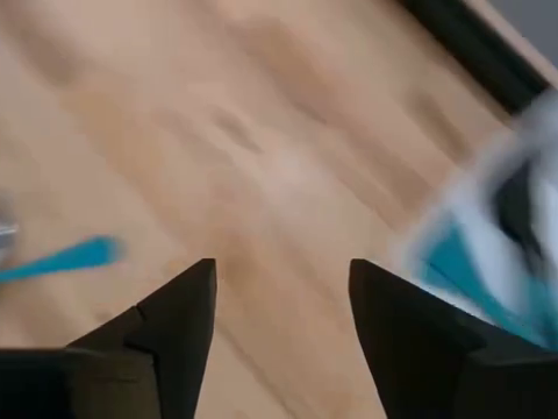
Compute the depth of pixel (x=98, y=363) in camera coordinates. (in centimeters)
about 4.1 cm
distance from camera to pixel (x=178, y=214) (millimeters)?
about 258 mm
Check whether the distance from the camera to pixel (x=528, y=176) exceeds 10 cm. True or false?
true
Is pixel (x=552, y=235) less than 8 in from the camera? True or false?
false
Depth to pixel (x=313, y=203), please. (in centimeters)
about 26.1 cm
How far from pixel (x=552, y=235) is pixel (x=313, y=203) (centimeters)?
about 15.5 cm
